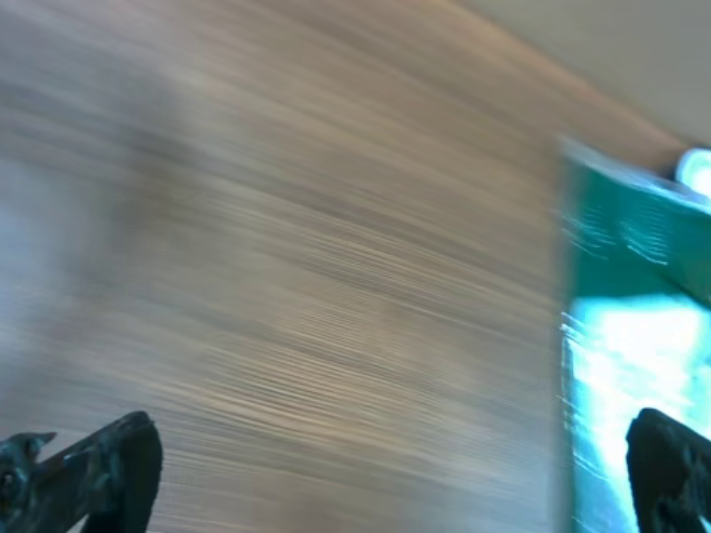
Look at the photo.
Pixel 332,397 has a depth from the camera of 298 mm.
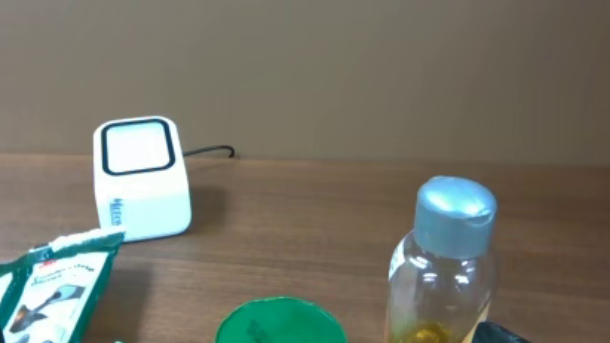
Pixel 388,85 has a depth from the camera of 591 mm.
